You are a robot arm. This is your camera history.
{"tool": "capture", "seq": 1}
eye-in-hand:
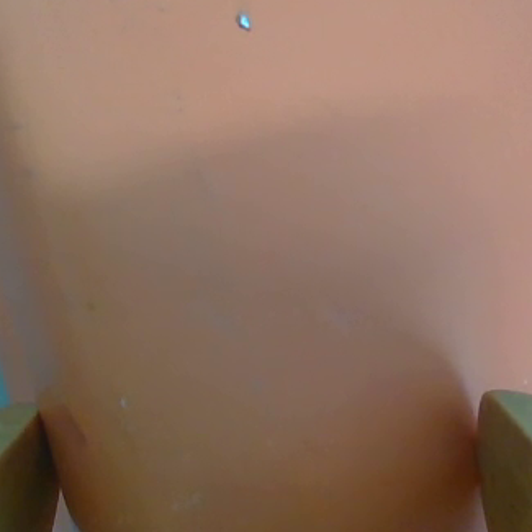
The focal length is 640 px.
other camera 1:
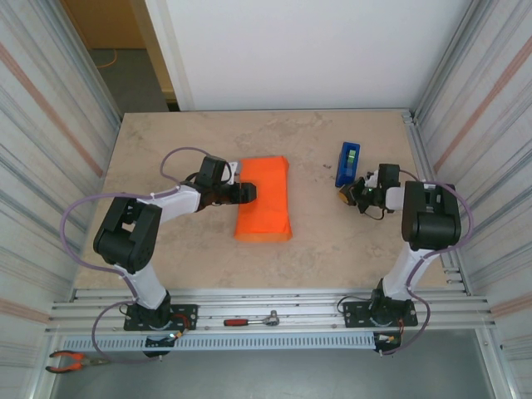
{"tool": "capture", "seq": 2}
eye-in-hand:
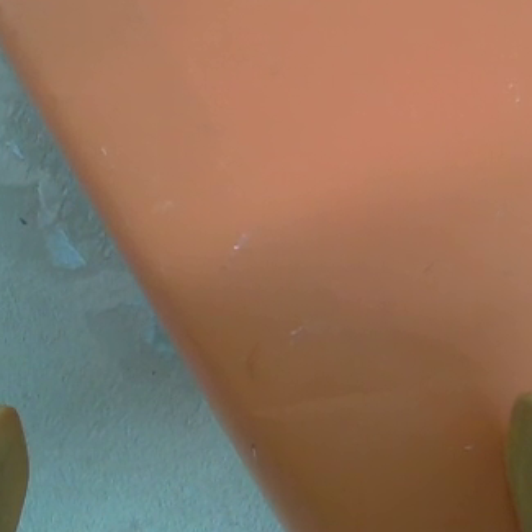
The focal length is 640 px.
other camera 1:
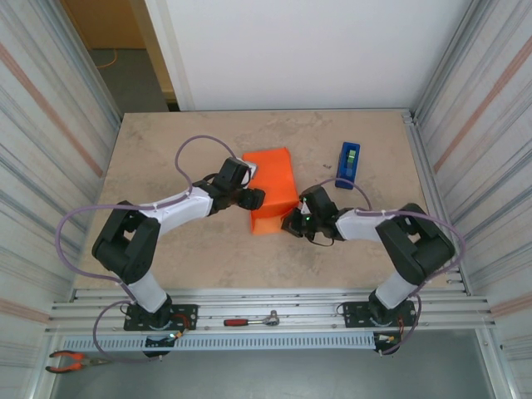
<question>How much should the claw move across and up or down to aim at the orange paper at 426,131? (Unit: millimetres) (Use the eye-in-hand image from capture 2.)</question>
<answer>right: 26 and up: 36</answer>
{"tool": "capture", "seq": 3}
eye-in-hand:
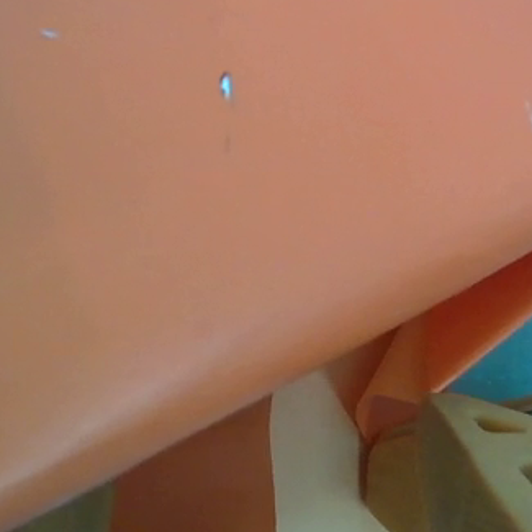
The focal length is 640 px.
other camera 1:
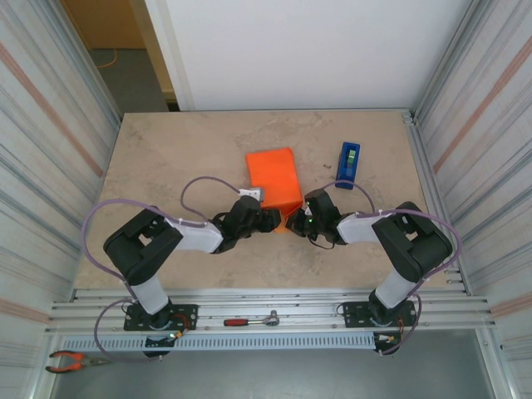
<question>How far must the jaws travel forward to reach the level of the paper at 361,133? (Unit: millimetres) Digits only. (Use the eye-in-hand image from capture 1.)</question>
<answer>22</answer>
